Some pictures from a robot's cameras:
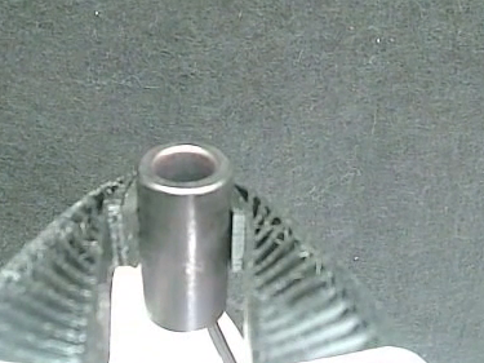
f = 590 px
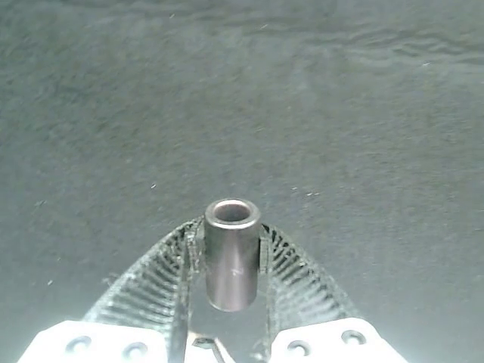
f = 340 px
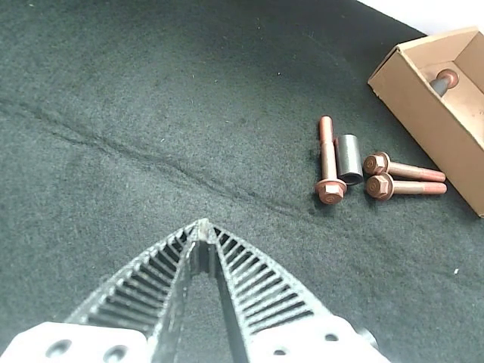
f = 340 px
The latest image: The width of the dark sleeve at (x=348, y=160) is 17 mm.
